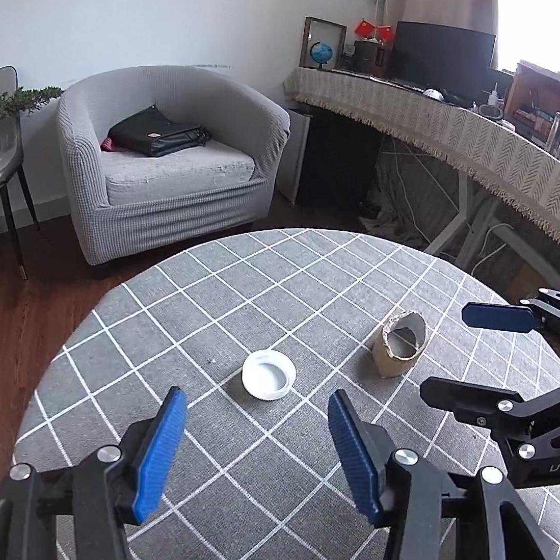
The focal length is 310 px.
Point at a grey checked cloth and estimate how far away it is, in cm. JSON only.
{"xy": [259, 512], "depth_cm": 13.1}
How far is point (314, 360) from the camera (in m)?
0.202
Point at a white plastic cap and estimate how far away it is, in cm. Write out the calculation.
Pixel: (269, 375)
Edge pixels: (243, 363), (291, 387)
Size in pixels = sqrt((291 - 243)^2 + (387 - 363)^2) = 54 px
Actual size ≈ 3.2 cm
Distance from the camera = focal length * actual size / size in pixels = 310 * 3.2 / 54 = 18.4 cm
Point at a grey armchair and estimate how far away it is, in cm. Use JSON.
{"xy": [167, 166], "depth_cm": 82.2}
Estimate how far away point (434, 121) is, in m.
0.698
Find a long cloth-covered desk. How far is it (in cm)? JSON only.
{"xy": [488, 135], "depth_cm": 55.4}
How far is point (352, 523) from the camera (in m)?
0.129
